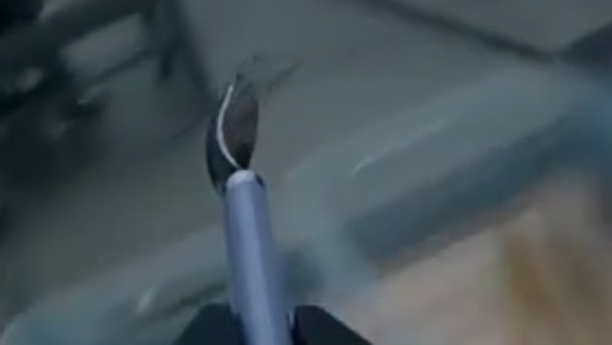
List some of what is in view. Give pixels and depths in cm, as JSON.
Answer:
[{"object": "lilac-handled spoon", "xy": [252, 315], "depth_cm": 9.7}]

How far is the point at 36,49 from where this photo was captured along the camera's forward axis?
7.664 ft

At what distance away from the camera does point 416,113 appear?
1.171ft

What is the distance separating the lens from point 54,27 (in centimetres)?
234.7

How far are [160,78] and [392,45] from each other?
1020mm

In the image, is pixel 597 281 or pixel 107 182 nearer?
pixel 597 281

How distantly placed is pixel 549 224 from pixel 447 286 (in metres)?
0.062

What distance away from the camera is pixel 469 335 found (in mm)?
331

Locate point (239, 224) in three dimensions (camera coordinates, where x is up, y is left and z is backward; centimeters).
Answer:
(-0.8, 1.1, -11.3)

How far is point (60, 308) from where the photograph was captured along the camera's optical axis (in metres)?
0.302

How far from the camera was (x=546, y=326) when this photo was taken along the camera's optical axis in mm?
325

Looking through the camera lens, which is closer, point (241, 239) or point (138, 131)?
point (241, 239)

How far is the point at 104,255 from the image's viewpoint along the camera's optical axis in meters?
2.059

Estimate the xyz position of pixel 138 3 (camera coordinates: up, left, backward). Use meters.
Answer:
(0.587, 0.589, -2.477)

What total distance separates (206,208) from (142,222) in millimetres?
207

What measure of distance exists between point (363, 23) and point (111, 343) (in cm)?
304.4

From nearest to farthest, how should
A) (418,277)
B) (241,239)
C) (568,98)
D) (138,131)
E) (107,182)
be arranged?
1. (241,239)
2. (568,98)
3. (418,277)
4. (107,182)
5. (138,131)

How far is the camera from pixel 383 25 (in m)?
3.160
